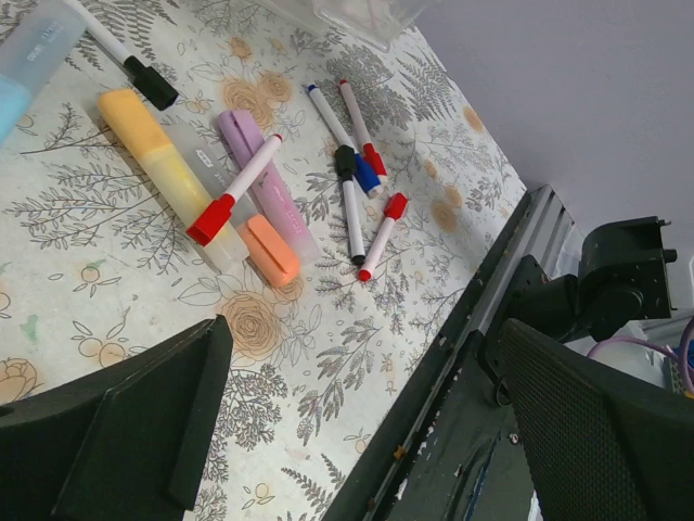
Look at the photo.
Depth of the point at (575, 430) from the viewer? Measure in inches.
4 in or so.
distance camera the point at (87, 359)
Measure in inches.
Its depth is about 9 in.
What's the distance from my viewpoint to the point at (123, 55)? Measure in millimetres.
About 290 mm.
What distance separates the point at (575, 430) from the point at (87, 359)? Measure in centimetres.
Estimated: 21 cm.
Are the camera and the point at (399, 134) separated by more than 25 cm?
Yes
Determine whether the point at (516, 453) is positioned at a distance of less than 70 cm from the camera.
Yes
